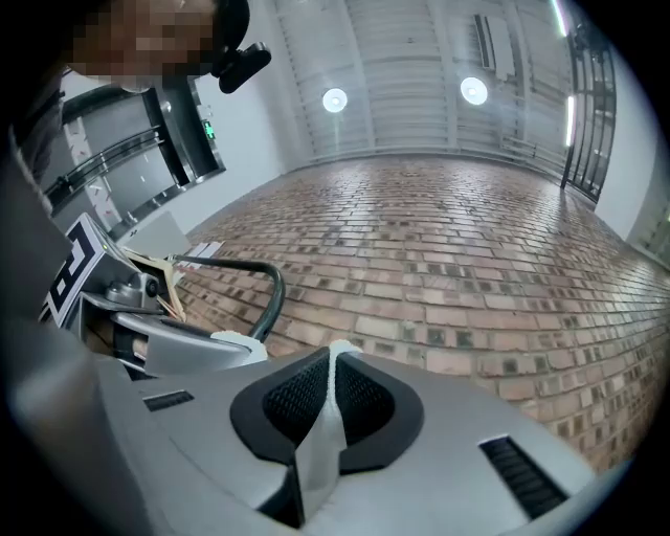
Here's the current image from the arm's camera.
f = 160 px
Input: Checking: how far is the spot at pixel x=439, y=280 from my camera right now in m? Number only.
Output: 0.442
Input: What distance is there between the spot at pixel x=291, y=260 and the spot at pixel x=378, y=241 in m? Number only.
Output: 0.381
Input: Tell me how far it is between the spot at pixel x=352, y=131 and the spot at pixel x=300, y=263. Measure in m. Number only.
Output: 4.096
Input: The spot at pixel x=352, y=131 is how far from the camera in m? Number only.
Output: 3.090
Input: Can you tell if the spot at pixel x=384, y=160 is closer to the camera than the spot at pixel x=291, y=265? Return a boolean.
Output: false
